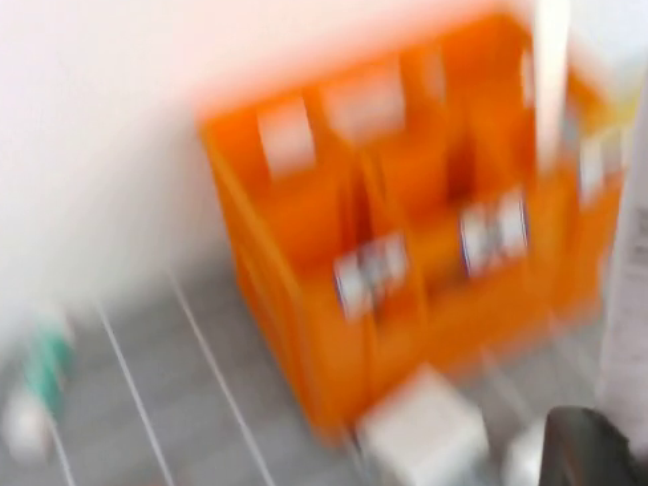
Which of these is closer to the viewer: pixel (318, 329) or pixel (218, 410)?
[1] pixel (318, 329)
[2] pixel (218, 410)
1
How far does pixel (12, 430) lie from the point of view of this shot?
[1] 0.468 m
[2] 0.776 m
1
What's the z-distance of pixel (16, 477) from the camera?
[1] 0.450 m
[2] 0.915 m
1
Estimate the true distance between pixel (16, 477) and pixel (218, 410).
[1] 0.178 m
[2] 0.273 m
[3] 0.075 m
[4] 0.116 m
4
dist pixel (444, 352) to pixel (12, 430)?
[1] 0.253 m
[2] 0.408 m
1
